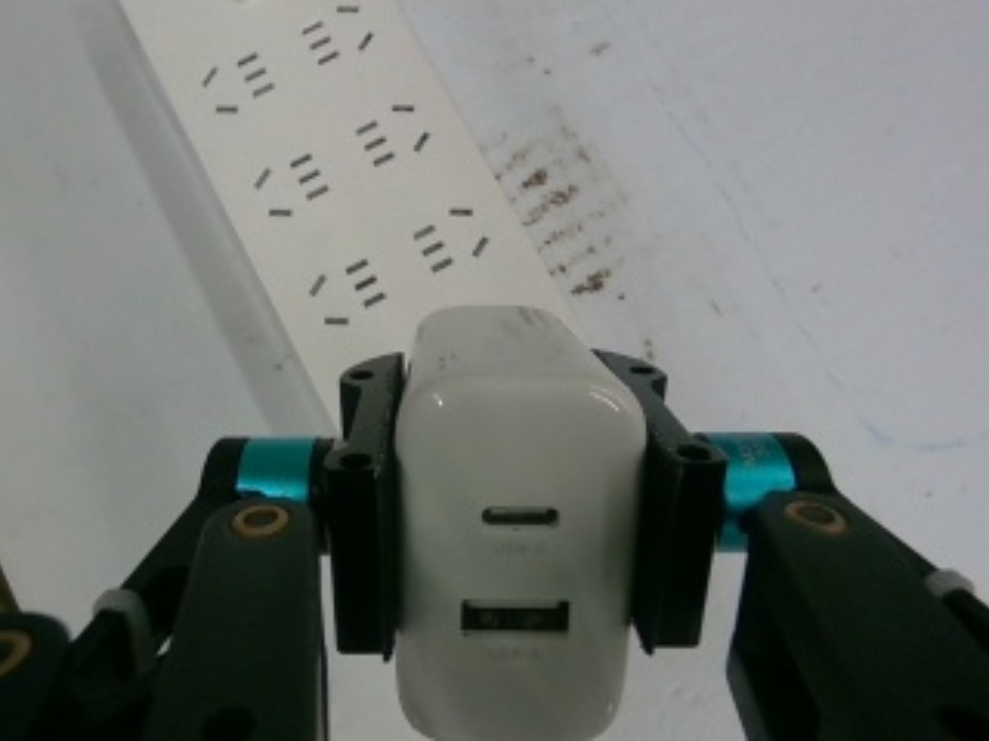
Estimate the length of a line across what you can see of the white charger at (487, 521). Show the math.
True size ≈ 2.8 cm
Edge pixels: (403, 521), (635, 521)
Size in pixels = 635 − 403 = 232 px
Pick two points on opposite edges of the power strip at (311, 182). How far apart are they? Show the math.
True size ≈ 8.4 cm
Edge pixels: (234, 222), (454, 109)
Size in pixels = √((454 − 234)² + (222 − 109)²) = 247 px
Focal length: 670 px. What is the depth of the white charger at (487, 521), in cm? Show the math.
Depth = focal length × true size ÷ size in pixels = 670 × 2.8 ÷ 232 = 8.1 cm
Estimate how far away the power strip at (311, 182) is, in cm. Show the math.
Depth = focal length × true size ÷ size in pixels = 670 × 8.4 ÷ 247 = 22.8 cm
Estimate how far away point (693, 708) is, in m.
0.232
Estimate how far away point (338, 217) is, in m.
0.225
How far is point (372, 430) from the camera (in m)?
0.085
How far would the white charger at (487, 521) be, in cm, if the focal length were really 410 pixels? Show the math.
Depth = focal length × true size ÷ size in pixels = 410 × 2.8 ÷ 232 = 4.9 cm
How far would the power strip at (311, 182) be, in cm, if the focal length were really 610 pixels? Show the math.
Depth = focal length × true size ÷ size in pixels = 610 × 8.4 ÷ 247 = 20.7 cm
